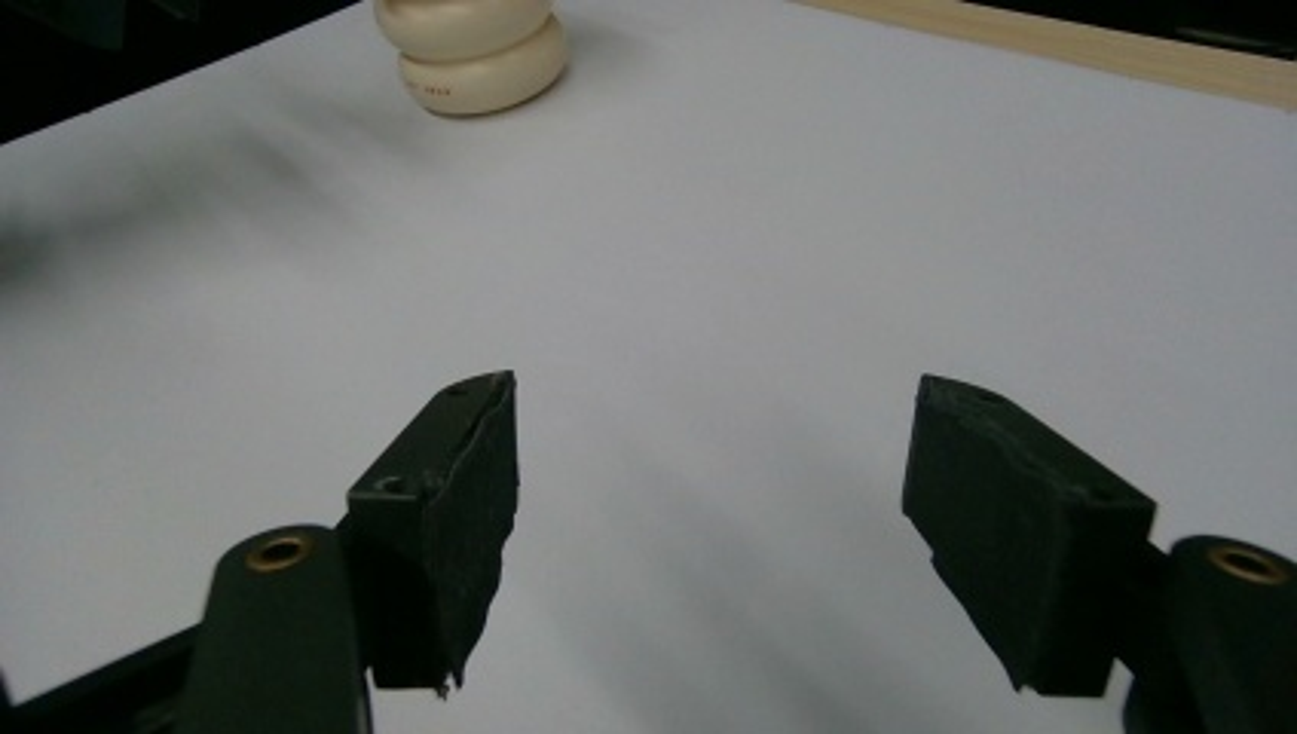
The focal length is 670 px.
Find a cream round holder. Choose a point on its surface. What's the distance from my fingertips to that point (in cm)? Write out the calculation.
Where the fingertips would meet: pixel (700, 405), depth ≈ 11.2 cm
Cream round holder: pixel (484, 47), depth ≈ 36.0 cm
Ahead = object depth − fingertip depth = 36.0 − 11.2 = 24.8 cm
Right of the fingertips ≈ -9.7 cm
Down from the fingertips ≈ -18.0 cm
Distance = √(ahead² + right² + down²) = √(24.8² + (-9.7)² + (-18.0)²) = 32.1 cm
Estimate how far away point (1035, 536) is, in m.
0.07
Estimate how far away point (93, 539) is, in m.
0.23
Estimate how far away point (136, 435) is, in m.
0.26
